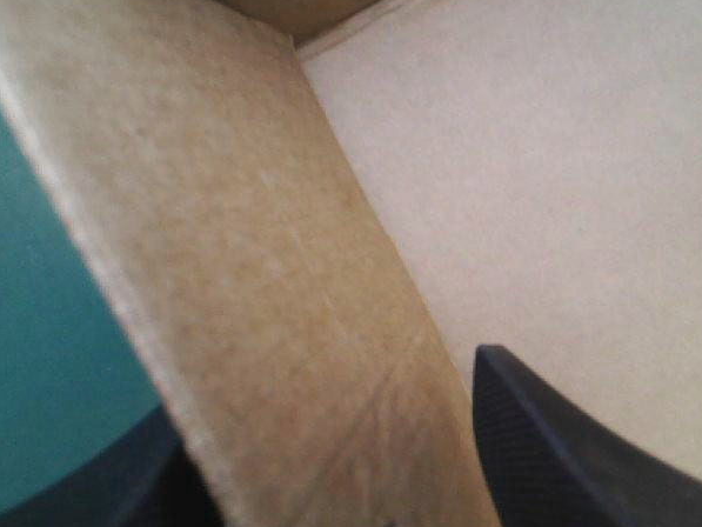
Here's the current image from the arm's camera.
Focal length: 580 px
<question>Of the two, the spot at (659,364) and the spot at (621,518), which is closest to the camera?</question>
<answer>the spot at (621,518)</answer>
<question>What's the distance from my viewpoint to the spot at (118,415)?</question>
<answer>174 mm</answer>
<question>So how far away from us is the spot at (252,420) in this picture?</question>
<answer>81 mm</answer>
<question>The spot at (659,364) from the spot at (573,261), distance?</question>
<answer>35 mm</answer>
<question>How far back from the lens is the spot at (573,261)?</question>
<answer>159 mm</answer>
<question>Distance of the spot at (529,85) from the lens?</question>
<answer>158 mm</answer>
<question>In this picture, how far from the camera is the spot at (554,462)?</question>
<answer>79 mm</answer>
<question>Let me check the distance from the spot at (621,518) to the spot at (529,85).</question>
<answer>123 mm</answer>
